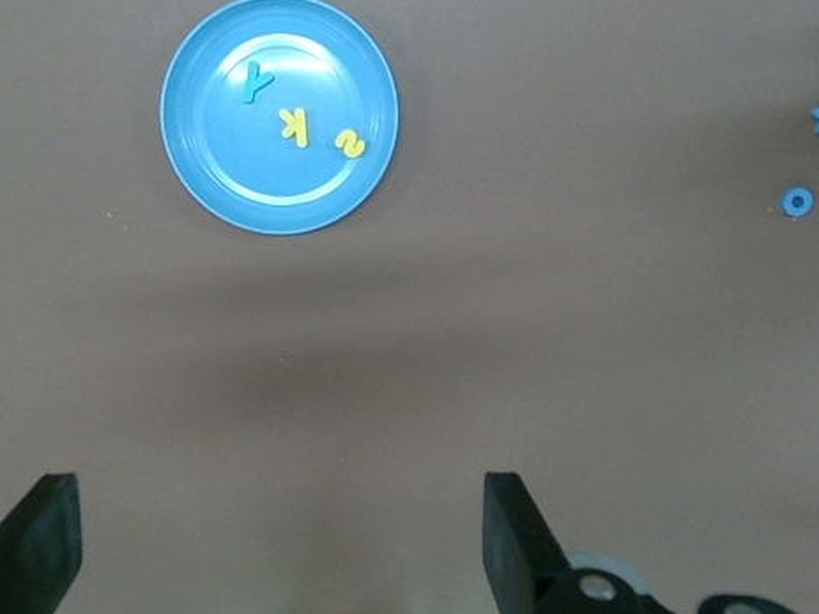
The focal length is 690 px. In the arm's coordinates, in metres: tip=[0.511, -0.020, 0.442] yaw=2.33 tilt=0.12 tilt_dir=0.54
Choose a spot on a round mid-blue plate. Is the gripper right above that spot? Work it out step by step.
Round mid-blue plate: at (280, 119)
Going straight down, the gripper lands at: (328, 196)
Error right in the image ~ -0.040 m
Error up in the image ~ 0.067 m
Image right, in the arm's axes = (cos(yaw), sin(yaw)) = (cos(2.33), sin(2.33)) = (-0.688, 0.725)
Image up, in the arm's axes = (-sin(yaw), cos(yaw)) = (-0.725, -0.688)
Move = error right * image right + error up * image up = -0.040 * (-0.688, 0.725) + 0.067 * (-0.725, -0.688) = (-0.021, -0.075) m
Goal = tip + move = (0.511, -0.020) + (-0.021, -0.075) = (0.490, -0.095) m
Length of the move = sqrt((-0.021)**2 + (-0.075)**2) = 0.078 m
Lined up (within 0.02 m)? 0.078 >= 0.02, so no
